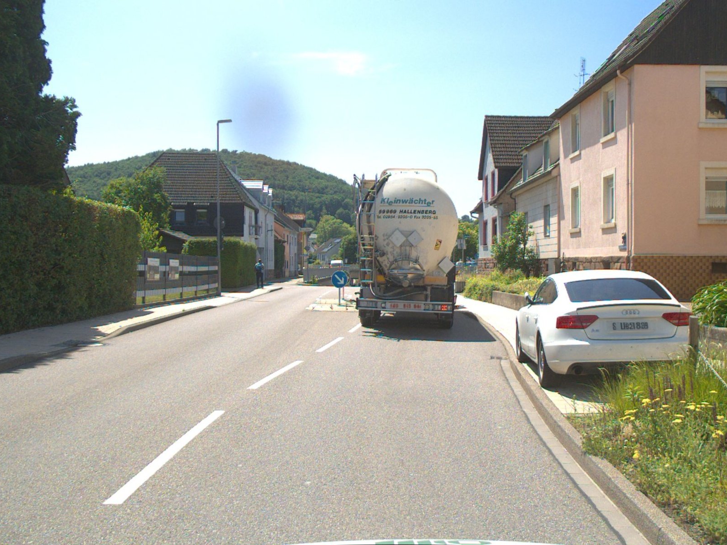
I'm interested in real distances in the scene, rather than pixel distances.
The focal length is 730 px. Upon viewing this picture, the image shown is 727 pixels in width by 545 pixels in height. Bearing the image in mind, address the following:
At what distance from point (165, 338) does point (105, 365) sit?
421 centimetres

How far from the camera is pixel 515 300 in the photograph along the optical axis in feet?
85.9

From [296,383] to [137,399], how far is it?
212 cm

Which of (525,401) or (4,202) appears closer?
(525,401)

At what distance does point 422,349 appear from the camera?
14.5 m

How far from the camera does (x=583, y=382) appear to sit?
30.0 ft

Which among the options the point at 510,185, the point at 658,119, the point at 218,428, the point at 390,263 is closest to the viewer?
the point at 218,428

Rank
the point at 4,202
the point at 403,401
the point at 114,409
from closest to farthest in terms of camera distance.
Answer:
the point at 114,409, the point at 403,401, the point at 4,202

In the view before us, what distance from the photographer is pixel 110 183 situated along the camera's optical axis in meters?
52.3

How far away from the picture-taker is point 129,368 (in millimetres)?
10955

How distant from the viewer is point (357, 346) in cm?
1482

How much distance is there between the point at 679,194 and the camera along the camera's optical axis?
22412mm

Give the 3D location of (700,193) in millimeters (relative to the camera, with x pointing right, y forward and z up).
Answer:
(10492, 22380, 2336)

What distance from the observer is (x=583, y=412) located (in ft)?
24.1

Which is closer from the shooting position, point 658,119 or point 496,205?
point 658,119

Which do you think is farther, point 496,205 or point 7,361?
point 496,205

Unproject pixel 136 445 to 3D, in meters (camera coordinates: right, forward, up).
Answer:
(-1.91, 6.27, -1.38)

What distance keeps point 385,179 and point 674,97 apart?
10.8 m

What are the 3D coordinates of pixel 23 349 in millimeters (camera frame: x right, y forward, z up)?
(-5752, 12681, -1244)

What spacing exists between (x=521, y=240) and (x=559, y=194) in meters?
4.45

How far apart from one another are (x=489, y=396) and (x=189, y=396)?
3.60 m

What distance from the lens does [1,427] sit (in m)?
6.98

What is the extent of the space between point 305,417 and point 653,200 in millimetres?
18031
